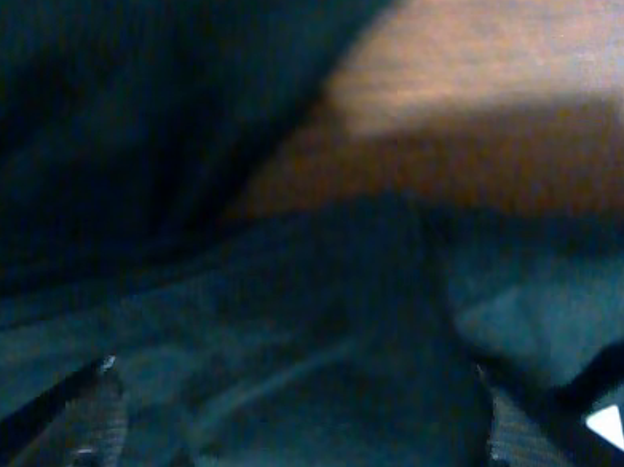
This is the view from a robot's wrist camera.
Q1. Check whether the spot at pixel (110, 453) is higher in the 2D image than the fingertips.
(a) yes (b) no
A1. b

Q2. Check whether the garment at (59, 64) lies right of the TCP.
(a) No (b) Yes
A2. a

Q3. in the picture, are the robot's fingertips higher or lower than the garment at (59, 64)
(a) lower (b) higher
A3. a

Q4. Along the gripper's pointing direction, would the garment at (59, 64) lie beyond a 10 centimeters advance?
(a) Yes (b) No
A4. b

